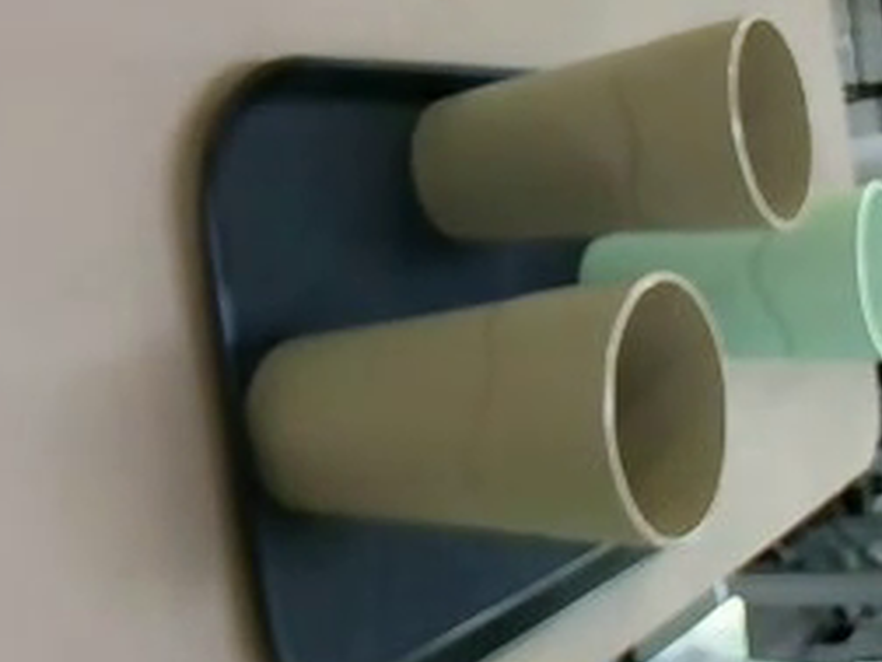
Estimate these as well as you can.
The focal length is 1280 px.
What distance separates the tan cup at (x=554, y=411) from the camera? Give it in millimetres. About 366 millimetres
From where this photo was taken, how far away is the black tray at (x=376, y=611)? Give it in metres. About 0.501 metres
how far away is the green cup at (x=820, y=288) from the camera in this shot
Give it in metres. About 0.603 metres
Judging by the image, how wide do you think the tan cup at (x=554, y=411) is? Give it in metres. About 0.070 metres
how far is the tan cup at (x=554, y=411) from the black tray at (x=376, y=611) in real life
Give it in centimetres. About 18.2 centimetres
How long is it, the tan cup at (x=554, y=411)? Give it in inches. About 6.6 inches
